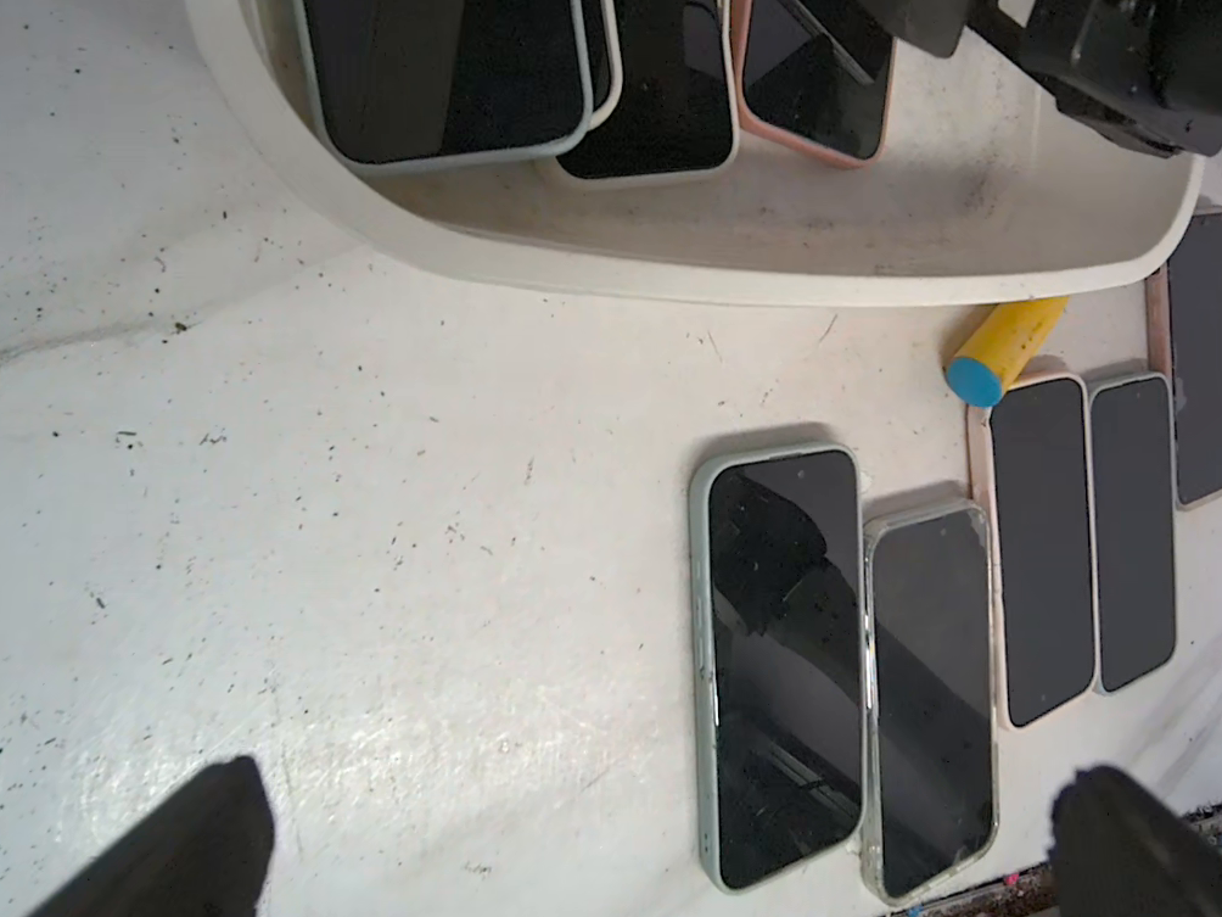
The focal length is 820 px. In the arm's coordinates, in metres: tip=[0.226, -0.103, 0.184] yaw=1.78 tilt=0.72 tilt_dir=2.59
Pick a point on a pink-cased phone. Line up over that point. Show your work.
Pink-cased phone: pixel (813, 57)
Where the gripper would land: (369, 549)
Error right in the picture ≈ 0.155 m
Error up in the picture ≈ 0.159 m
Picture right, in the arm's axes = (cos(yaw), sin(yaw)) = (cos(1.78), sin(1.78)) = (-0.208, 0.978)
Picture up, in the arm's axes = (-sin(yaw), cos(yaw)) = (-0.978, -0.208)
Move = error right × picture right + error up × picture up = 0.155 × (-0.208, 0.978) + 0.159 × (-0.978, -0.208) = (-0.188, 0.119) m
New position = tip + move = (0.226, -0.103) + (-0.188, 0.119) = (0.038, 0.016) m
Distance to move = √((-0.188)² + 0.119²) = 0.222 m
Lined up to begin with (within 0.02 m)? 0.222 ≥ 0.02, so no
